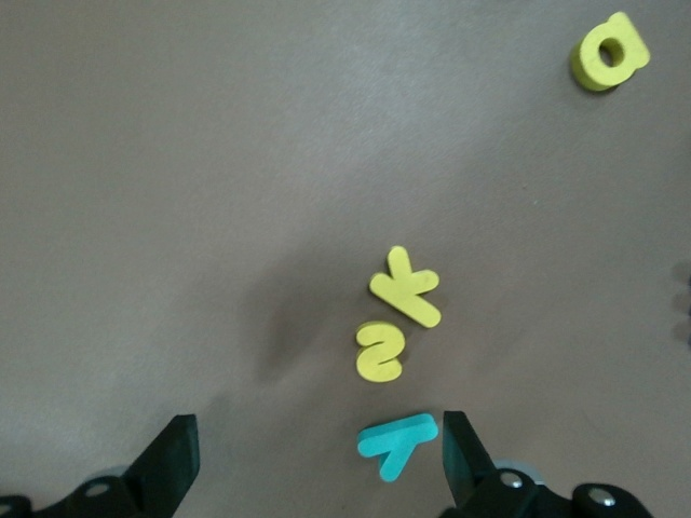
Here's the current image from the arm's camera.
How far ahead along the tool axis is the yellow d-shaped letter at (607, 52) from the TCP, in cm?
2.2 cm
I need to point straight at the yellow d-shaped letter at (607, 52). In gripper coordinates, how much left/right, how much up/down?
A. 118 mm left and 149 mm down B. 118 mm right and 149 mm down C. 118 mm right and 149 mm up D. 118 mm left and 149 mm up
C
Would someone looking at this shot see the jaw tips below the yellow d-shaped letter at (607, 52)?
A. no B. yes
B
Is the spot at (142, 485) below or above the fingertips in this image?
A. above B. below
B
